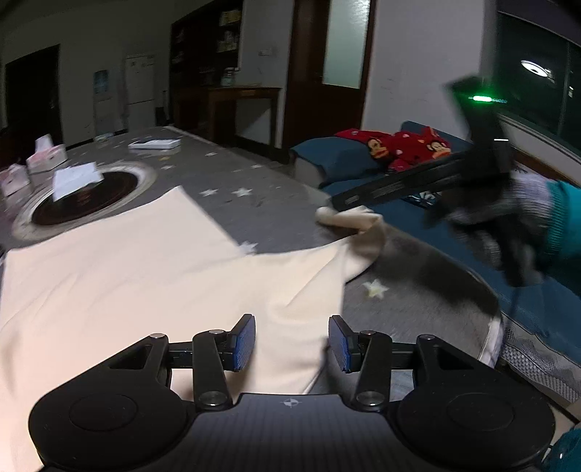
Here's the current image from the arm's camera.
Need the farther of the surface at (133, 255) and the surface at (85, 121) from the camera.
the surface at (85, 121)
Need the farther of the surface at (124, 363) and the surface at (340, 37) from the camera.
the surface at (340, 37)
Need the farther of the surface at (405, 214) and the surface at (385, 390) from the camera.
the surface at (405, 214)
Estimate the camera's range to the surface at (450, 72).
approx. 1.190 m
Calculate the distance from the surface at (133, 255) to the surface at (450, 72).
approx. 1.896 m
